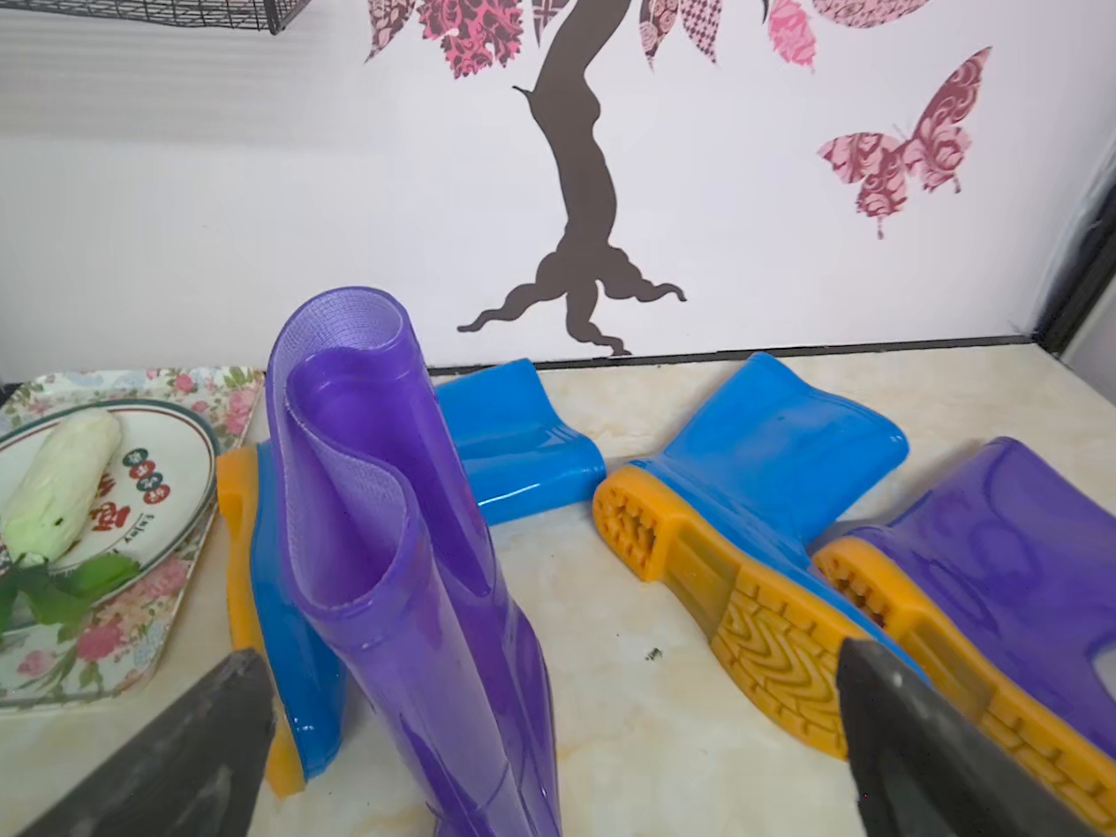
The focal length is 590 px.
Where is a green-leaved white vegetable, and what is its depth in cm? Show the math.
Location: (46, 515)
Endpoints: (29, 467), (90, 505)
Apparent span = √((90 − 29)² + (505 − 467)²) = 72 px
Real span ≈ 4.9 cm
Depth = focal length × real span / apparent span = 590 × 4.9 / 72 = 40.2 cm
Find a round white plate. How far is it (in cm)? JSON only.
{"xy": [158, 481], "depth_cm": 47.3}
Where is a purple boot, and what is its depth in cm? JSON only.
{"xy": [1006, 581], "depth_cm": 40.0}
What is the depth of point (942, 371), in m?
0.660
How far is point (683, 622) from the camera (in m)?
0.419
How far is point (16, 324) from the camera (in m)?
0.562
